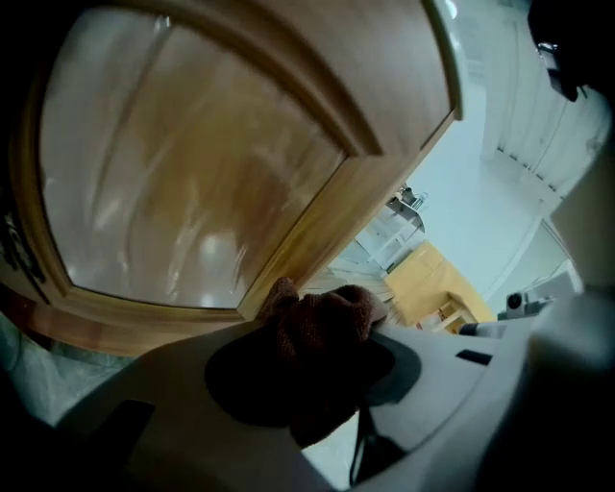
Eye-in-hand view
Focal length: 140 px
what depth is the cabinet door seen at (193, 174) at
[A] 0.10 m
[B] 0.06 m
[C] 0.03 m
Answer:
[B]
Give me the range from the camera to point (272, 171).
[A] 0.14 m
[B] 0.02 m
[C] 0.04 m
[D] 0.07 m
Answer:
[D]
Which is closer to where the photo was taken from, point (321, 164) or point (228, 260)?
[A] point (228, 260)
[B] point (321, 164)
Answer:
[B]
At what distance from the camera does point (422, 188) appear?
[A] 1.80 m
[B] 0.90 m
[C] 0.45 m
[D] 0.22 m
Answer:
[A]
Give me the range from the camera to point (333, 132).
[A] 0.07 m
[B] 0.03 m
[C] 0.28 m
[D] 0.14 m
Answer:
[A]
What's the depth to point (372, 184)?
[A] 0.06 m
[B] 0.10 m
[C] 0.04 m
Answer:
[B]
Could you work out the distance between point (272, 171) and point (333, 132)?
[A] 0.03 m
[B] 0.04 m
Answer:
[B]
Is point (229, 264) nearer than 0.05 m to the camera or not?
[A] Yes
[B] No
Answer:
[B]
